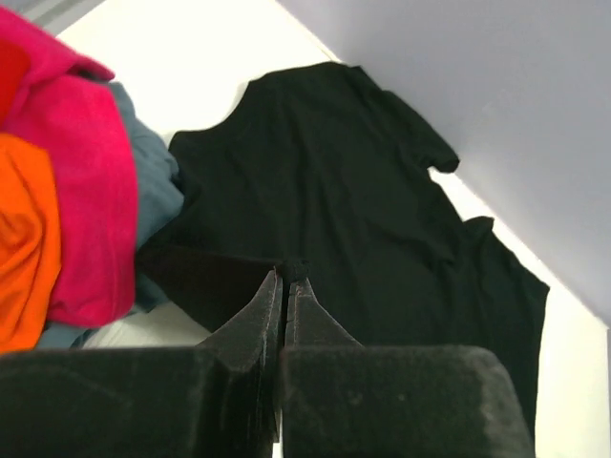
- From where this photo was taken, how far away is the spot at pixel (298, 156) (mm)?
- 477 millimeters
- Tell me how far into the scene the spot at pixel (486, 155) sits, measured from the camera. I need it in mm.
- 630 millimeters
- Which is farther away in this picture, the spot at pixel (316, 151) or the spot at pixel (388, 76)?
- the spot at pixel (388, 76)
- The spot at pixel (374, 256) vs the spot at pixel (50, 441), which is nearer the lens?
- the spot at pixel (50, 441)
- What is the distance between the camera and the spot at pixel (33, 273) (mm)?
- 203 millimeters
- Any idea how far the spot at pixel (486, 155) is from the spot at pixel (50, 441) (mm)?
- 699 millimeters
